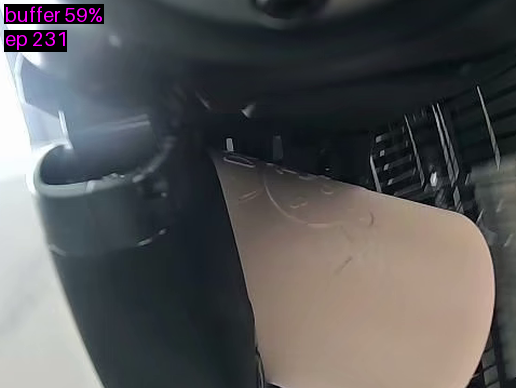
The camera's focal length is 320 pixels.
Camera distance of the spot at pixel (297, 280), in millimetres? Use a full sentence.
The camera sees the spot at pixel (297, 280) at a depth of 90mm.

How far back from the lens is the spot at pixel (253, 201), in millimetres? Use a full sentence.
Seen from the camera, the spot at pixel (253, 201) lies at a depth of 93mm.

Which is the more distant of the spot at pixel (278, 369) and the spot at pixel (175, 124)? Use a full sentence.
Of the spot at pixel (278, 369) and the spot at pixel (175, 124), the one with the larger depth is the spot at pixel (278, 369).

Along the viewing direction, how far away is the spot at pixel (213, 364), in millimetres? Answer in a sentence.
The distance between the camera and the spot at pixel (213, 364) comes out to 69mm.

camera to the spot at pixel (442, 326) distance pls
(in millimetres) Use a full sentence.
Looking through the camera, the spot at pixel (442, 326) is about 92mm away.

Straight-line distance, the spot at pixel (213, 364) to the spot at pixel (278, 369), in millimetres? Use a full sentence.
The straight-line distance between the spot at pixel (213, 364) and the spot at pixel (278, 369) is 28mm.

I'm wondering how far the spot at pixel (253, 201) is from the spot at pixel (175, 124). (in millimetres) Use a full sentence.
The spot at pixel (175, 124) and the spot at pixel (253, 201) are 39mm apart.

